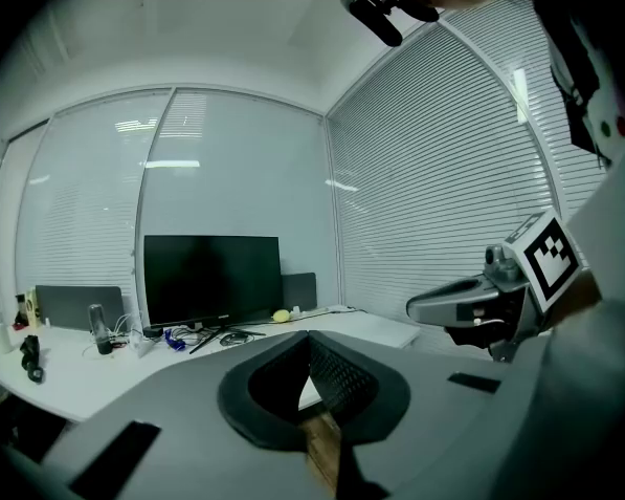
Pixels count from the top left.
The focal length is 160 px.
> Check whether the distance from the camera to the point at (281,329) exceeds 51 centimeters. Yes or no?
yes
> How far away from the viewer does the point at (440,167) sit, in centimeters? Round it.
55 centimeters
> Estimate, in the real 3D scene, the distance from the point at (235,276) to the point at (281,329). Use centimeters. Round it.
35 centimeters
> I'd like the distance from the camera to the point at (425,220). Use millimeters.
641 millimeters
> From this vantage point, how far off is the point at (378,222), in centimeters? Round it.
88 centimeters
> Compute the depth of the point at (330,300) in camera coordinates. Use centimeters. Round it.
112 centimeters
